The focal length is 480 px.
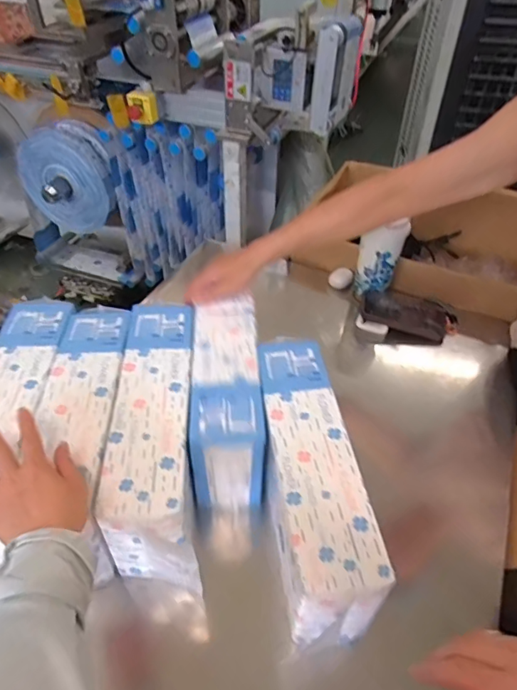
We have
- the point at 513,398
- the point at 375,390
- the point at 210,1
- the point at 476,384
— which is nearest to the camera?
the point at 513,398

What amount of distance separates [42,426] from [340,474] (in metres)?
0.342

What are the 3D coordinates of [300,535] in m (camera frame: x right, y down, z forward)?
(0.042, 0.188, 0.474)

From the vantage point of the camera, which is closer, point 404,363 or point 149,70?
point 404,363

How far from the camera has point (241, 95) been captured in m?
1.206

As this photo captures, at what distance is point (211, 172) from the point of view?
144.5 centimetres

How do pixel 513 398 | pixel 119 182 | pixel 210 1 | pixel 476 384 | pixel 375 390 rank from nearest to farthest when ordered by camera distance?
1. pixel 513 398
2. pixel 476 384
3. pixel 375 390
4. pixel 210 1
5. pixel 119 182

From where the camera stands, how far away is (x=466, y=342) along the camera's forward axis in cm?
91.6

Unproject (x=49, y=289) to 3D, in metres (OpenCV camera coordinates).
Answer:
(-1.010, -0.267, 2.324)

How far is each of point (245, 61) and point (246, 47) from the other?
0.030m

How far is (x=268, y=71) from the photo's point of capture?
1.173 metres

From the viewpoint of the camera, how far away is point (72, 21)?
1198mm

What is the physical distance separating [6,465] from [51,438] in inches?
3.32

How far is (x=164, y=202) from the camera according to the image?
1574 mm

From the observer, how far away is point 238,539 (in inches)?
28.08

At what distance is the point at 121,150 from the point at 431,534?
1.355m

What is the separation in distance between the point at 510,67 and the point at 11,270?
2096mm

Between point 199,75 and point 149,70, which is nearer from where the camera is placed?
point 149,70

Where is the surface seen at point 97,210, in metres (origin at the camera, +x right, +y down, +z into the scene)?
(-0.562, -0.470, 1.685)

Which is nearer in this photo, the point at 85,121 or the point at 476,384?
the point at 476,384

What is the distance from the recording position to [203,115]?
1.296 m

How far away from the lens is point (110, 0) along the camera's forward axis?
1424mm

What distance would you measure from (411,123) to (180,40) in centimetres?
77.0
